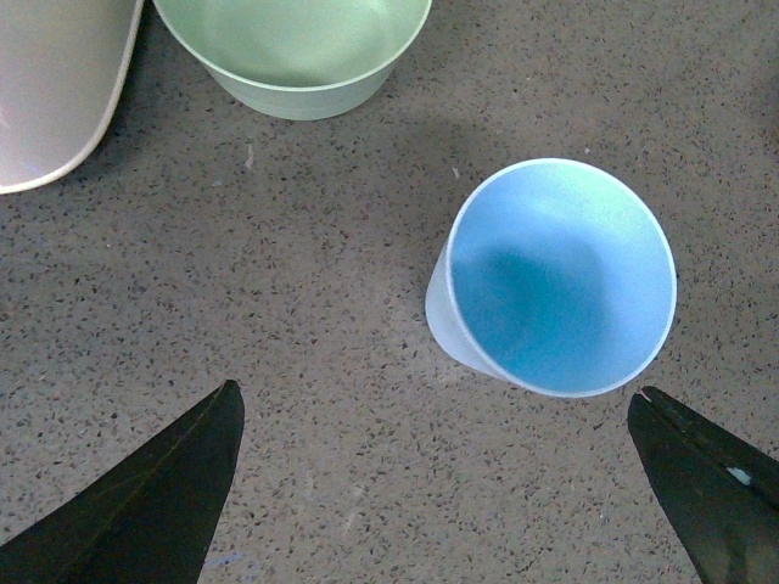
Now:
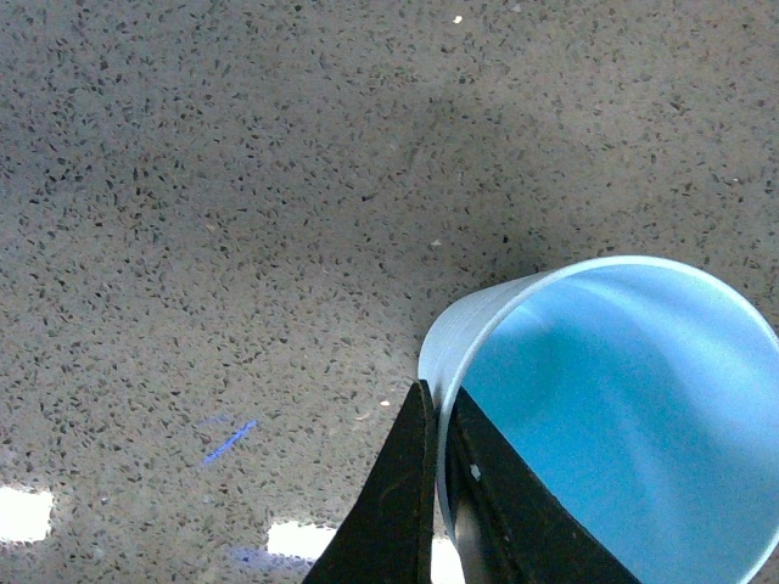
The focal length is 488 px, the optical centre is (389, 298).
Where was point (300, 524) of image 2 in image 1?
out of view
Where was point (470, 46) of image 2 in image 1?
hidden
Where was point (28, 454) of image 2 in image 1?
out of view
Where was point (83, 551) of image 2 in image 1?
out of view
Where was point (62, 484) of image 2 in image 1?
out of view
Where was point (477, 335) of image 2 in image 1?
moved
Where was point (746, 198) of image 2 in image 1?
out of view
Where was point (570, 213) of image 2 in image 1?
[739, 422]
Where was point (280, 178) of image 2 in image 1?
[534, 417]
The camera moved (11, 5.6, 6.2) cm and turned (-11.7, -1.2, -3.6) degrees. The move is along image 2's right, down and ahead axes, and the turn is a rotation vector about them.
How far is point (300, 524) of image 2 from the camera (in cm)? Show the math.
In image 1: out of view, so can't triangulate
Estimated depth ≈ 17.5 cm
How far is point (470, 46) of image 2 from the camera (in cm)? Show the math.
In image 1: hidden, so can't triangulate
Estimated depth ≈ 18.1 cm
